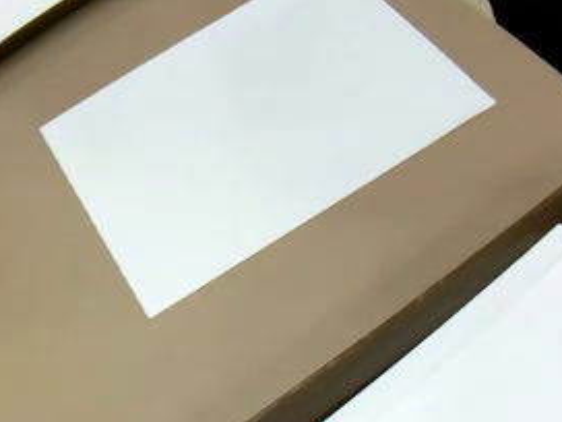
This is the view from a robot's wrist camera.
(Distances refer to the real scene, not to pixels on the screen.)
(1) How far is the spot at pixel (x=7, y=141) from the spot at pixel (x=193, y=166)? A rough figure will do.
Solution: About 173 mm
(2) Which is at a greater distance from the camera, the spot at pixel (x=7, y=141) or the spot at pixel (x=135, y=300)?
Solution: The spot at pixel (x=7, y=141)
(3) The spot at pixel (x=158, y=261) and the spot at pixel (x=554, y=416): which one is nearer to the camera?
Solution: The spot at pixel (x=554, y=416)
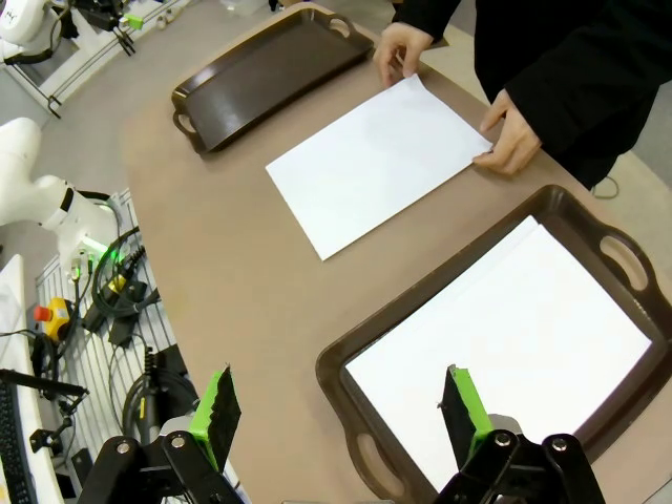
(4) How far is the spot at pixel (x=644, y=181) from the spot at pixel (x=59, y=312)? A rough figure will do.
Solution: About 1995 mm
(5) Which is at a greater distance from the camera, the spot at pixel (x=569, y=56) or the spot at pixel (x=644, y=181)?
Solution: The spot at pixel (x=644, y=181)
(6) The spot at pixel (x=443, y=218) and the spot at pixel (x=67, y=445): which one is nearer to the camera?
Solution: The spot at pixel (x=443, y=218)
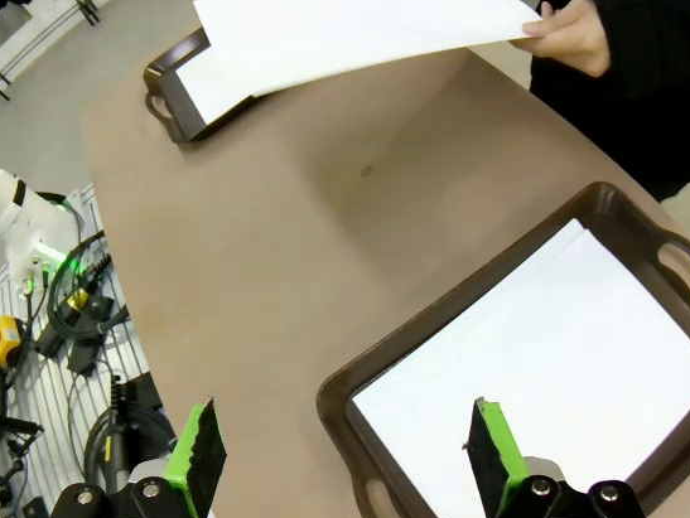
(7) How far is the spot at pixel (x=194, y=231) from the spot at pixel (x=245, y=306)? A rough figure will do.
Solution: About 145 mm
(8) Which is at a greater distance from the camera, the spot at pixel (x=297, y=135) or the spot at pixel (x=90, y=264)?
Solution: The spot at pixel (x=90, y=264)
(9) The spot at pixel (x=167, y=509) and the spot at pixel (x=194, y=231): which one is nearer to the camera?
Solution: The spot at pixel (x=167, y=509)
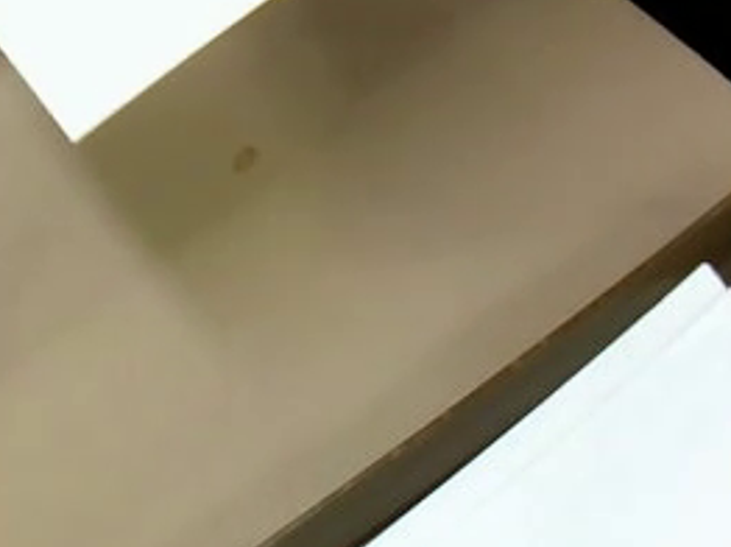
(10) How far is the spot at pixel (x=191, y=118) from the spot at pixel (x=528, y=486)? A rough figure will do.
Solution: About 280 mm
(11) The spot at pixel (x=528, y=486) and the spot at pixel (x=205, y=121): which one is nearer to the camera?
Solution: The spot at pixel (x=528, y=486)
